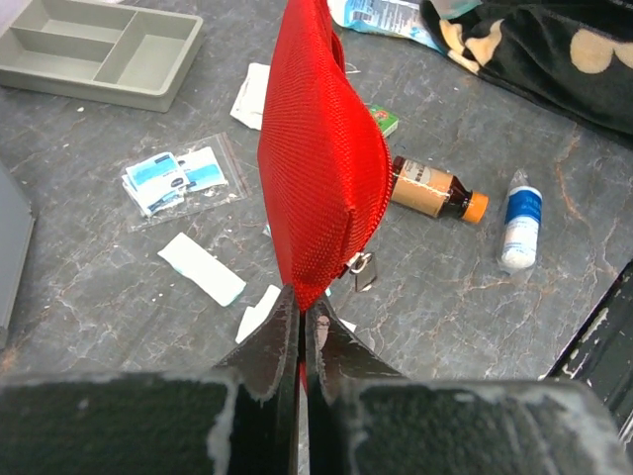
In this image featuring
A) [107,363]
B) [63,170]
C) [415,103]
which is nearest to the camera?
[107,363]

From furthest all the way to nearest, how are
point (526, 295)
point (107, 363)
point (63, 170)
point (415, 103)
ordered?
point (415, 103) → point (63, 170) → point (526, 295) → point (107, 363)

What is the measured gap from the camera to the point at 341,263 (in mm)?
105

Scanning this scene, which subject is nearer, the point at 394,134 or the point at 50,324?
the point at 50,324

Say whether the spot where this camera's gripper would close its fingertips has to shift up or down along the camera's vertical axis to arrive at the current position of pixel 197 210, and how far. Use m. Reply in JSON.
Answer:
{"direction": "up", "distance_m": 0.047}

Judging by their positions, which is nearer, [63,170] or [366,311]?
[366,311]

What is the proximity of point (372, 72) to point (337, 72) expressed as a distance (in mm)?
454

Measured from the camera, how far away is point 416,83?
53.8cm

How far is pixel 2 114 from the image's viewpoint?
0.491 metres

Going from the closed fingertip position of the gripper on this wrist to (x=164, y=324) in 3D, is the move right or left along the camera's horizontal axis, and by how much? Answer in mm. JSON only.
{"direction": "left", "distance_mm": 131}

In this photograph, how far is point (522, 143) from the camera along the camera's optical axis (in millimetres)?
496

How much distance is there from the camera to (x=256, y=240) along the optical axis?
1.384ft

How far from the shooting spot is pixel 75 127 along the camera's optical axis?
0.485m

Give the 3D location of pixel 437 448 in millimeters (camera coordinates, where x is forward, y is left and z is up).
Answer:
(30, -8, -15)

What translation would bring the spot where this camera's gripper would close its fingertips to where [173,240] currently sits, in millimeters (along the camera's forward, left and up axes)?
(267, 136, 16)

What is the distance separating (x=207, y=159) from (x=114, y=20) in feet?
0.873

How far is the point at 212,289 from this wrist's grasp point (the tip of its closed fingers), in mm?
262

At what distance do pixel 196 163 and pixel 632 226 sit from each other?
0.464m

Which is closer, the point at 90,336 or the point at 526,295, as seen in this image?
the point at 90,336

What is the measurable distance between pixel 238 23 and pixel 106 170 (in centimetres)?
28.4

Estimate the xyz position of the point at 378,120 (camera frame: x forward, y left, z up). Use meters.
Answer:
(0.478, -0.069, 0.131)

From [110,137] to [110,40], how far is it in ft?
0.545

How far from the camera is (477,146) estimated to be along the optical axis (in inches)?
19.36

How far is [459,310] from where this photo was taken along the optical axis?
39.5cm

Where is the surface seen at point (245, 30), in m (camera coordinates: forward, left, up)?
(0.578, 0.096, 0.282)

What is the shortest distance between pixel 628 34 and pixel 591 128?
346mm

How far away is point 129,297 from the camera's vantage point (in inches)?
15.31
